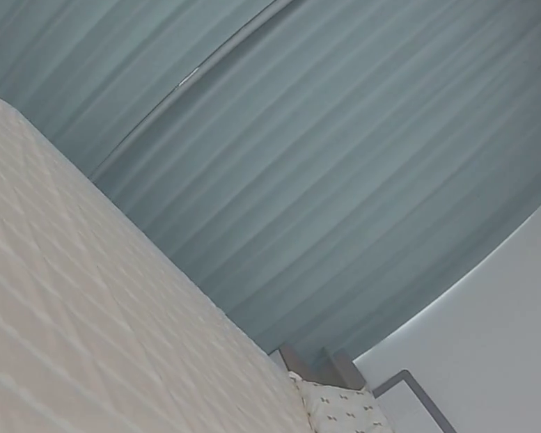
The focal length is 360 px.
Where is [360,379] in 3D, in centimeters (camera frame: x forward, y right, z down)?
(177.1, 49.7, 80.1)

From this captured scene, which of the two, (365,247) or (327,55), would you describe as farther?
(365,247)

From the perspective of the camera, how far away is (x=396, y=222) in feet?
6.088

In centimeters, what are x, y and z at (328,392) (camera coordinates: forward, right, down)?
(147.1, 28.5, 73.9)

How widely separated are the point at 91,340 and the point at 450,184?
6.112 ft

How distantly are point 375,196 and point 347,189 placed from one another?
0.490ft

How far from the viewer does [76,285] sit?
0.591 meters

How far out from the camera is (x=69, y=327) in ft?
1.573

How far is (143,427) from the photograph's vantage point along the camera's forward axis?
45.0cm

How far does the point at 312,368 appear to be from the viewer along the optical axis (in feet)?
6.359

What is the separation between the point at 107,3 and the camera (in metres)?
1.389

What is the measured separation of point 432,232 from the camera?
1.919 meters

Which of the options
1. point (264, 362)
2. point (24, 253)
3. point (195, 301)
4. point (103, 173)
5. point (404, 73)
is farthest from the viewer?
point (404, 73)

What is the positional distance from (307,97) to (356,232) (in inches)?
26.14

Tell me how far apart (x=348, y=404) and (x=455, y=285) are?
96.2 cm

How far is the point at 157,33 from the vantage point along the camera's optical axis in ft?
4.775

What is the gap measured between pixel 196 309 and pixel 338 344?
1129mm

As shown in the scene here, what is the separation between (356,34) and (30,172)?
4.799 ft

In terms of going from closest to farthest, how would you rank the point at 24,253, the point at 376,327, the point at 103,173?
the point at 24,253 → the point at 103,173 → the point at 376,327

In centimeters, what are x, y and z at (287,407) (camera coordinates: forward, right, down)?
(116.3, 8.6, 65.2)

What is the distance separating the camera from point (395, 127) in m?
1.752

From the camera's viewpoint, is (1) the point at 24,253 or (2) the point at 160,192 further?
(2) the point at 160,192

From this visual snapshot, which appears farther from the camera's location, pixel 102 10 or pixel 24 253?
pixel 102 10
